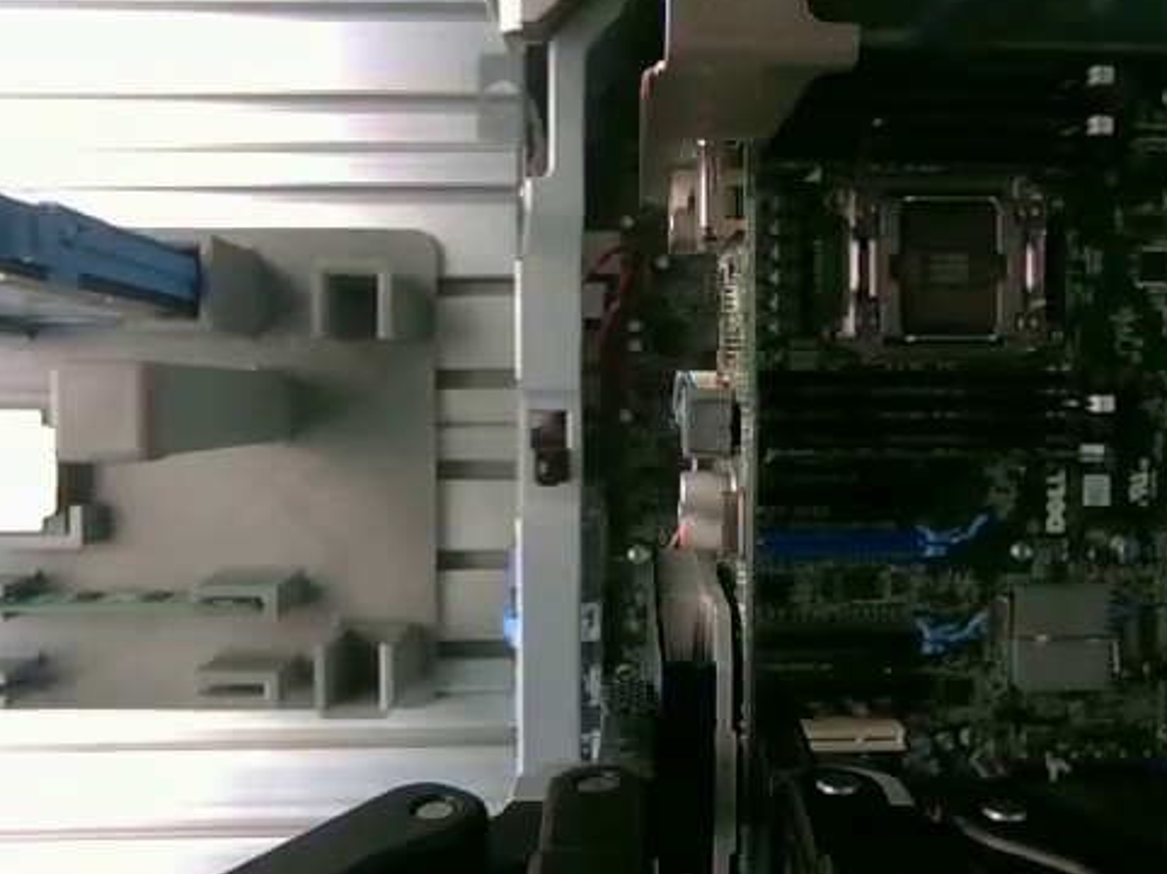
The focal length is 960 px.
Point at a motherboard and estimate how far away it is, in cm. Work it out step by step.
Position in the image: (993, 374)
Opposite edges: (983, 776), (998, 163)
Size in the image = sqrt((998 - 983)^2 + (776 - 163)^2) = 613 px
Actual size ≈ 26.2 cm
Depth = focal length * actual size / size in the image = 960 * 26.2 / 613 = 41.0 cm
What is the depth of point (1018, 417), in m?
0.404
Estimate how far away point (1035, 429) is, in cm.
40.4
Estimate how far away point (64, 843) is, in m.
0.416
